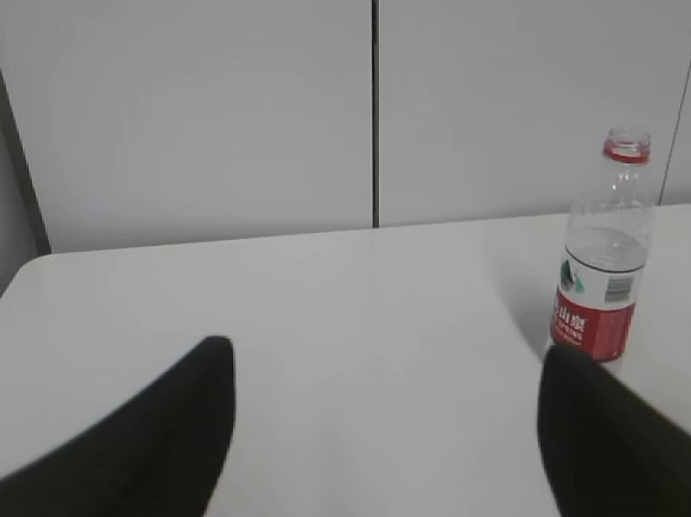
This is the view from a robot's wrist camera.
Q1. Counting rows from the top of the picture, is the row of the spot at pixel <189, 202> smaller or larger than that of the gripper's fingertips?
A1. smaller

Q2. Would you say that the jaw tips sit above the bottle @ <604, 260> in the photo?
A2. no

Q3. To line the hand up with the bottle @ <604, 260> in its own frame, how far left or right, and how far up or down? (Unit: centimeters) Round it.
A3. right: 15cm; down: 10cm

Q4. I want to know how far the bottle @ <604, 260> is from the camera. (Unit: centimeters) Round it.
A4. 41cm

